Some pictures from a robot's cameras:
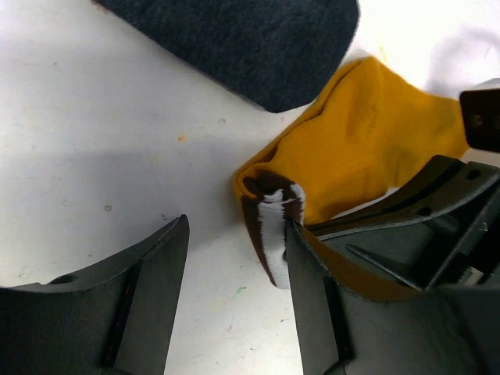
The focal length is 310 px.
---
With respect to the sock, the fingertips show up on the left side of the frame.
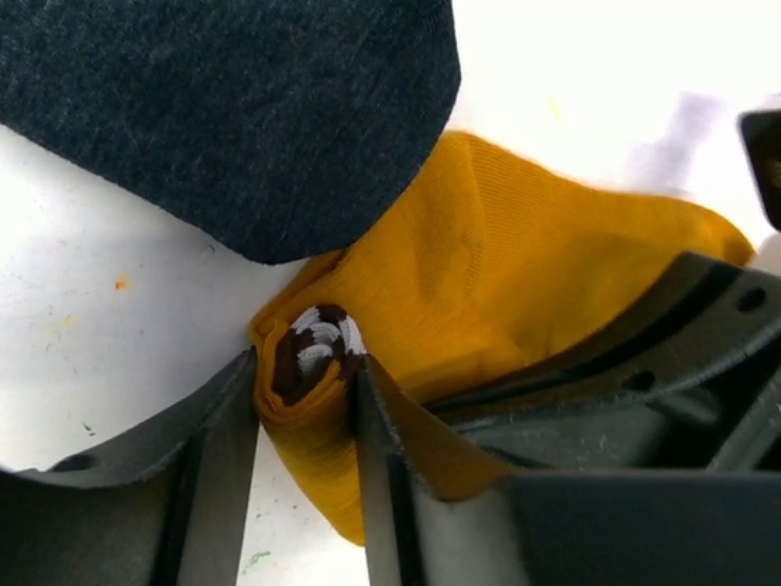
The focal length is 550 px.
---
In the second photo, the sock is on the left.
